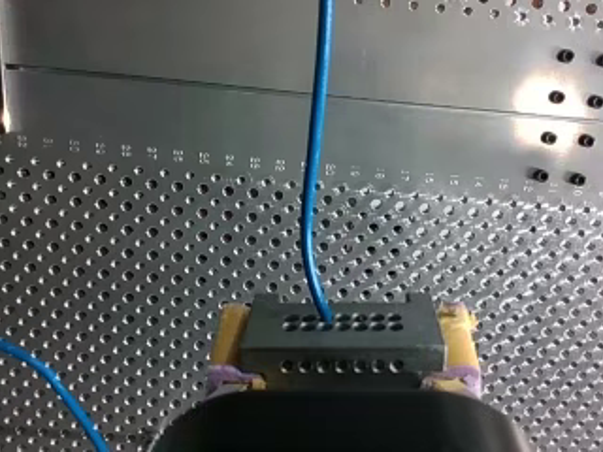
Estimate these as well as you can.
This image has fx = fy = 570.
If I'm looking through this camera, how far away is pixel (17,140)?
approximately 18.3 in
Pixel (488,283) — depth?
approximately 18.9 in
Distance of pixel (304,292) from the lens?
approximately 19.2 in
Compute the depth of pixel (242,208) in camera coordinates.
approximately 18.5 in
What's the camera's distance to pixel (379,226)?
approximately 18.4 in
